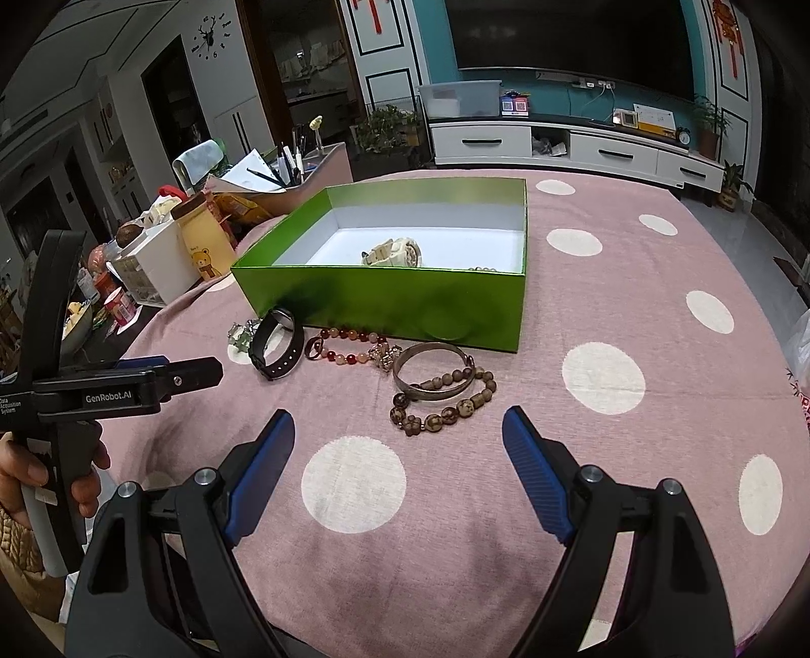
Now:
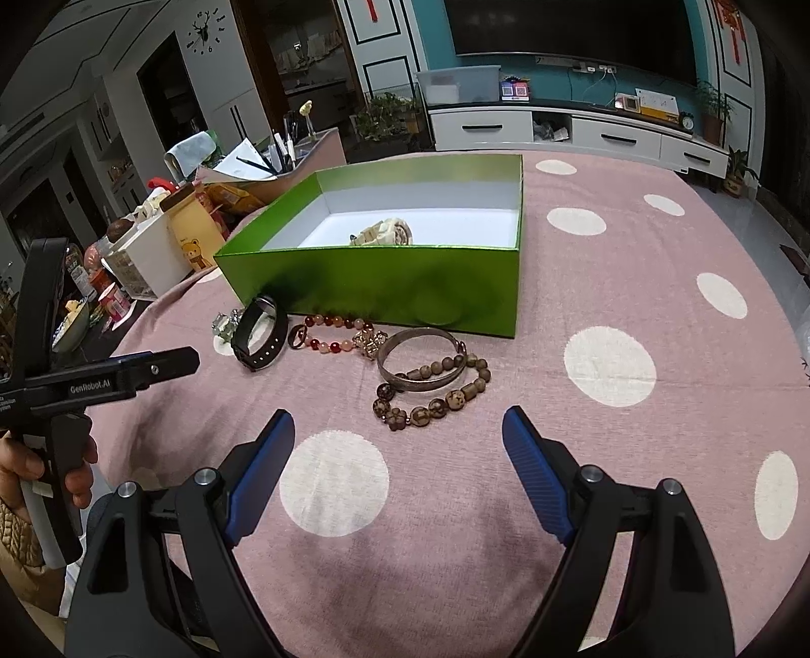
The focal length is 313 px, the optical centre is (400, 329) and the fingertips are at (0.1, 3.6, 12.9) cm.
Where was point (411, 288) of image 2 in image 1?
[422, 306]
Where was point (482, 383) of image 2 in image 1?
[488, 393]
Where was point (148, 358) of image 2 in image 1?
[170, 368]
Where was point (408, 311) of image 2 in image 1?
[419, 327]
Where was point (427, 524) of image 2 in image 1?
[442, 519]
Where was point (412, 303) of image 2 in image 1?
[422, 320]
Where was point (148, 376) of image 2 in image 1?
[170, 388]
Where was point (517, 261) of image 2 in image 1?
[522, 285]
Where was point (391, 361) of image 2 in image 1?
[405, 373]
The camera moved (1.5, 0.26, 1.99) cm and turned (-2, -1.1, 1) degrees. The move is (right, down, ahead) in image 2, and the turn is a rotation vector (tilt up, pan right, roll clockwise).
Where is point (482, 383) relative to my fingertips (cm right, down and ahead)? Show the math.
Same point in image 1: (488, 393)
Lens distortion: too large to triangulate
Estimated depth ≈ 18.8 cm
Right of the camera ≈ 5.1 cm
Down from the camera ≈ 3.4 cm
Offset = (right, down, depth) − fingertips = (5.1, 3.4, 18.8) − (0.1, 3.6, 12.9) = (5.0, -0.2, 5.9) cm
Is that point where the fingertips would close? no
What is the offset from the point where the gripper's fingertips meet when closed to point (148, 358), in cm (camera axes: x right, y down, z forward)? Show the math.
Same point in image 1: (170, 368)
Lens distortion: too large to triangulate
Estimated depth ≈ 13.9 cm
Right of the camera ≈ -14.9 cm
Down from the camera ≈ 1.7 cm
Offset = (right, down, depth) − fingertips = (-14.9, 1.7, 13.9) − (0.1, 3.6, 12.9) = (-15.0, -1.9, 1.0) cm
Is that point where the fingertips would close? no
